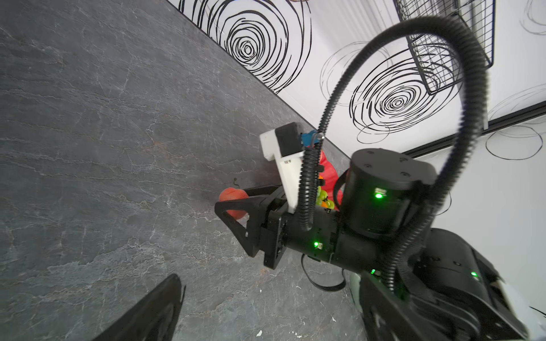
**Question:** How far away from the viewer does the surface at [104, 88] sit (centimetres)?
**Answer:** 25.2 centimetres

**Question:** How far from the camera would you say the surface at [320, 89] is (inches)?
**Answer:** 23.5 inches

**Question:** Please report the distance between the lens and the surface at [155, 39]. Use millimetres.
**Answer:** 329 millimetres

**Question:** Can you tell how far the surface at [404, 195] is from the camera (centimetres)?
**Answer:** 14.4 centimetres

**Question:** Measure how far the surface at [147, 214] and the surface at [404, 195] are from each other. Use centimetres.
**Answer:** 27.7 centimetres

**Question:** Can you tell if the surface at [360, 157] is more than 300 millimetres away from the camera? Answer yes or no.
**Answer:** no

